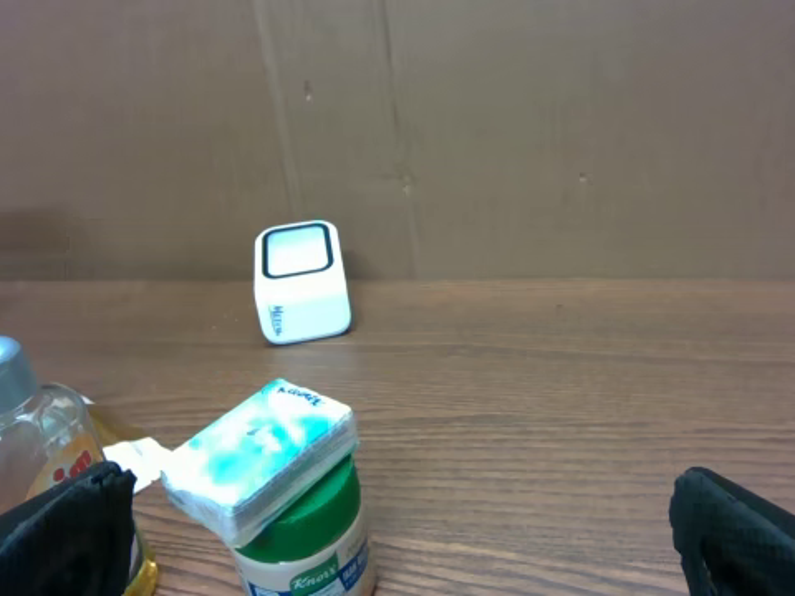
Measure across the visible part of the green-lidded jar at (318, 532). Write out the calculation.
Actual span ≈ 5.9 cm
Opposite edges: (239, 546), (364, 525)
Span in pixels = √((364 - 239)² + (546 - 525)²) = 127 px
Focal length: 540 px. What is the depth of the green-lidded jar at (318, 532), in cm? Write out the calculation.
Depth = focal length · actual span / span in pixels = 540 · 5.9 / 127 = 25.1 cm
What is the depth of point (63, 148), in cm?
70.9
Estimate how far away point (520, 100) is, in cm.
54.4
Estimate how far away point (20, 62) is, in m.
0.669
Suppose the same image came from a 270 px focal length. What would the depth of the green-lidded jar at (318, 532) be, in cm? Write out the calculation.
Depth = focal length · actual span / span in pixels = 270 · 5.9 / 127 = 12.5 cm
